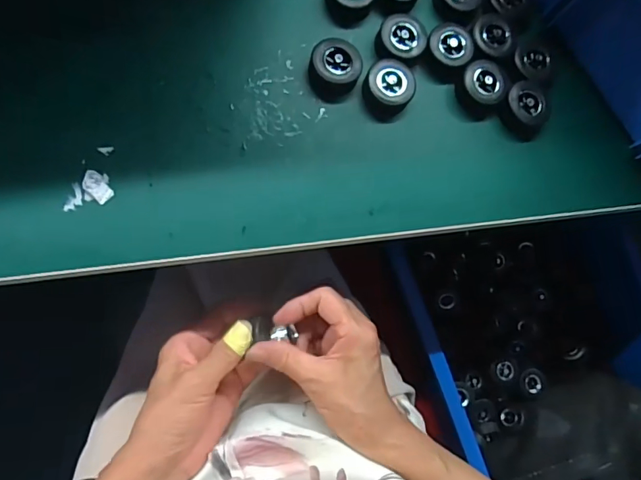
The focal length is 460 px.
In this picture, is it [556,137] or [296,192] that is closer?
[296,192]

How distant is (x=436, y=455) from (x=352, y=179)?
22.4cm

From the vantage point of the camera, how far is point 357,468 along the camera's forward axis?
1.135 ft

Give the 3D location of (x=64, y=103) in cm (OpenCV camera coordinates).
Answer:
(-17.4, -9.3, 31.6)

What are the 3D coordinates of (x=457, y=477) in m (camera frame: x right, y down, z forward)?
(0.109, 0.188, 0.363)

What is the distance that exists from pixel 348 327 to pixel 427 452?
0.114 m

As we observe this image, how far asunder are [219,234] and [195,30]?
0.163 m

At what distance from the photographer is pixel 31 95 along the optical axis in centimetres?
31.5

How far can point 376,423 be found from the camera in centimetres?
34.5

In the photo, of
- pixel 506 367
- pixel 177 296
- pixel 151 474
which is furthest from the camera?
pixel 506 367

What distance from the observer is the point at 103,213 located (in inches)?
12.03

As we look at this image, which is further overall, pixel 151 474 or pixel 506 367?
pixel 506 367

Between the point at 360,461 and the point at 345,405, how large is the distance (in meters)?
0.047

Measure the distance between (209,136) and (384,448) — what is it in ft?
0.871

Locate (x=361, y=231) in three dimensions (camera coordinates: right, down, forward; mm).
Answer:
(30, -6, 338)

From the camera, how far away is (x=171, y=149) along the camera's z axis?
0.323 meters

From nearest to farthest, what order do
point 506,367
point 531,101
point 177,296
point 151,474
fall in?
point 151,474 → point 531,101 → point 177,296 → point 506,367

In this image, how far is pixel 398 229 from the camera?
0.340m

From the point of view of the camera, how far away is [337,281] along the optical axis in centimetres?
49.3

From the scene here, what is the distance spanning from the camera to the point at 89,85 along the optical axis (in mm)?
329

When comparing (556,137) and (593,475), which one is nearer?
(556,137)

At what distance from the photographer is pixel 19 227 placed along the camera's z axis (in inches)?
11.57

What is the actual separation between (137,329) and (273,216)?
0.821 ft
